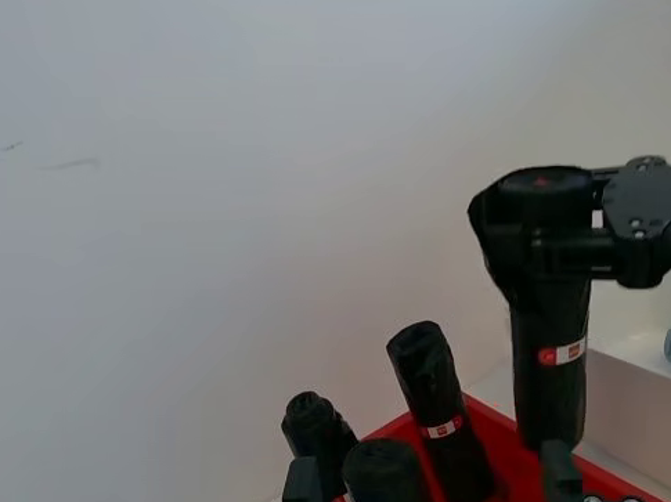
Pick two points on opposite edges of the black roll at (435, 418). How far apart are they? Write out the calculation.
Actual span ≈ 3.8 cm
Opposite edges: (418, 425), (464, 408)
Apparent span = √((464 − 418)² + (425 − 408)²) = 49 px
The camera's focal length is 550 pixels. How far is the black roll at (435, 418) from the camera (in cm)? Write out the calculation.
Depth = focal length × actual span / apparent span = 550 × 3.8 / 49 = 42.7 cm
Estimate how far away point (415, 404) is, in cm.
40.7
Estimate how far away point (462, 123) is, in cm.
57.2
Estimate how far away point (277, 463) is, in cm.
53.8
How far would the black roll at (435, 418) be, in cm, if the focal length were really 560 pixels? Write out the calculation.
Depth = focal length × actual span / apparent span = 560 × 3.8 / 49 = 43.4 cm
